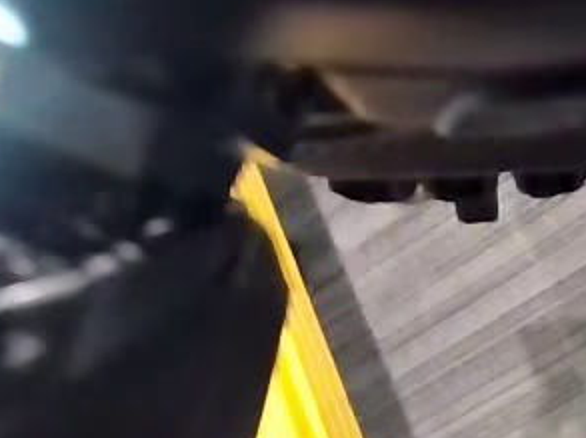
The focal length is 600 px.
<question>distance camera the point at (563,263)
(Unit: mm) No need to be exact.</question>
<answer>570</answer>
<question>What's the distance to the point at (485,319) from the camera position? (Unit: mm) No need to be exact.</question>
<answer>604</answer>
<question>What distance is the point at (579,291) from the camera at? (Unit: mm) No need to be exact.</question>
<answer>555</answer>
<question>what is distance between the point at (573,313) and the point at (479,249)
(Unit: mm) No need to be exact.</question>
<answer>121</answer>
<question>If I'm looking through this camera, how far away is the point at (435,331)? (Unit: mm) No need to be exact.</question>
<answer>632</answer>
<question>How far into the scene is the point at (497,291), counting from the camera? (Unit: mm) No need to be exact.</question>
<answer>603</answer>
